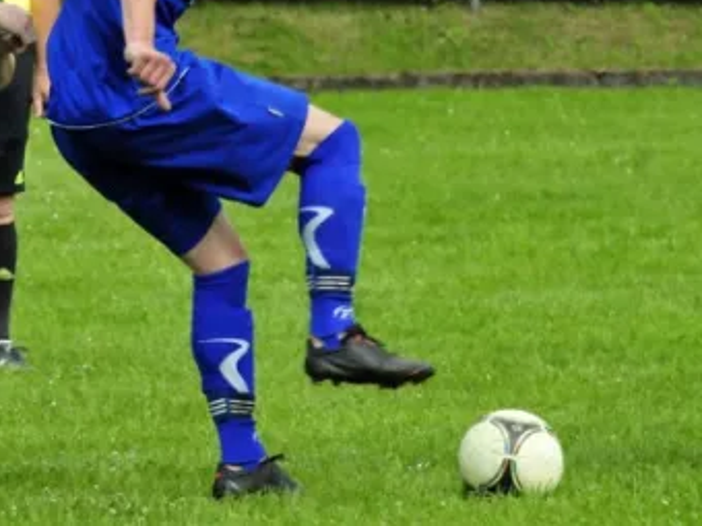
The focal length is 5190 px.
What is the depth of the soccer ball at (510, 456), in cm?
1363.3
